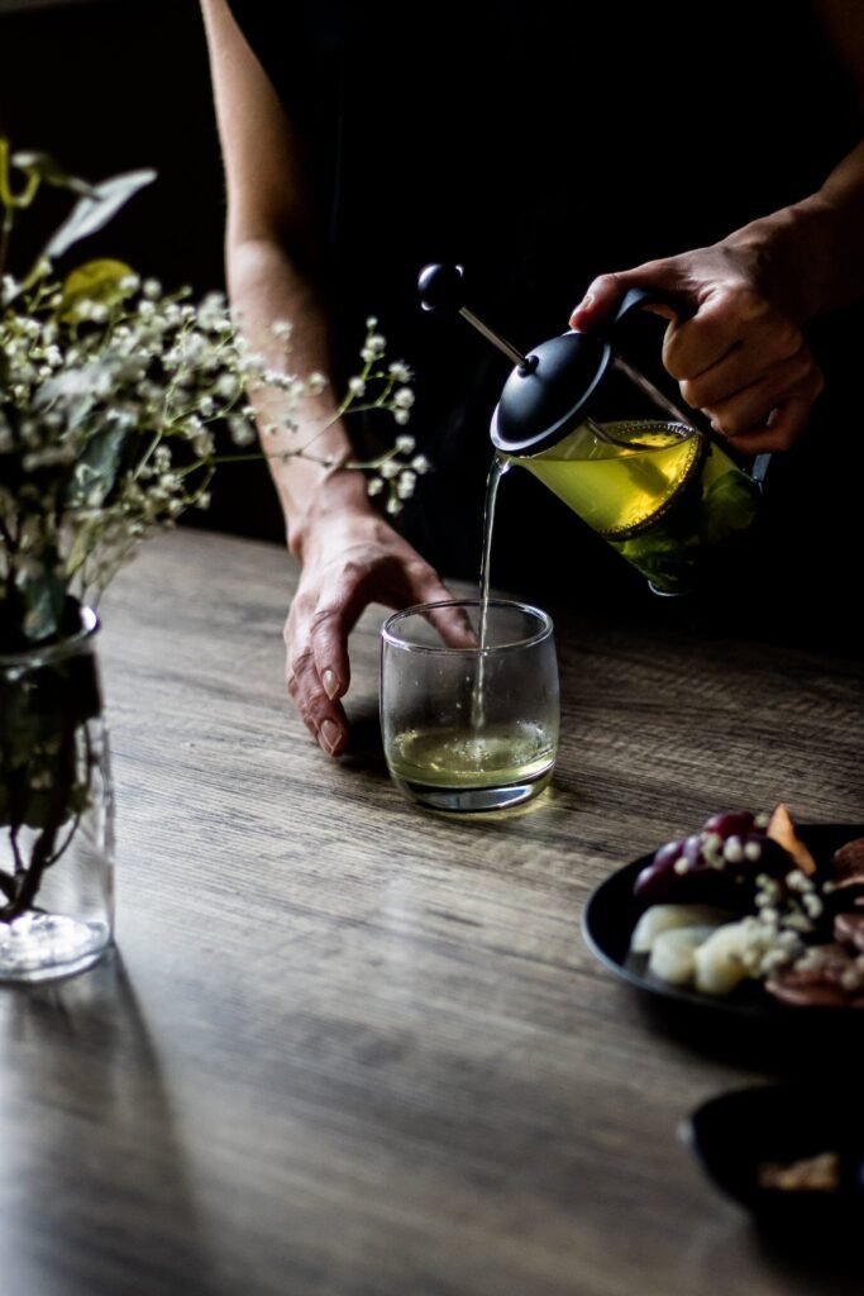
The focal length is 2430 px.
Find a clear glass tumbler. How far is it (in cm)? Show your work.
Pixel: (471, 703)
Endpoints: (466, 599), (473, 809)
Span in the image = sqrt((473 - 466)^2 + (809 - 599)^2) = 210 px
Physical span ≈ 9.6 cm
Distance from the camera = focal length * physical span / span in the image = 2430 * 9.6 / 210 = 111.1 cm
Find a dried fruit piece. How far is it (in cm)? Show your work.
Pixel: (789, 838)
Endpoints: (773, 808), (811, 875)
Span in the image = sqrt((811 - 773)^2 + (875 - 808)^2) = 77 px
Physical span ≈ 3.1 cm
Distance from the camera = focal length * physical span / span in the image = 2430 * 3.1 / 77 = 97.8 cm
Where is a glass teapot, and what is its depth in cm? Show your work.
Pixel: (614, 444)
Endpoints: (428, 266), (722, 548)
Span in the image = sqrt((722 - 428)^2 + (548 - 266)^2) = 407 px
Physical span ≈ 18.0 cm
Distance from the camera = focal length * physical span / span in the image = 2430 * 18.0 / 407 = 107.5 cm
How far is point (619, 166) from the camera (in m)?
1.369
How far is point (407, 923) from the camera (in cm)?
100.1
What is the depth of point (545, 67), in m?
1.359
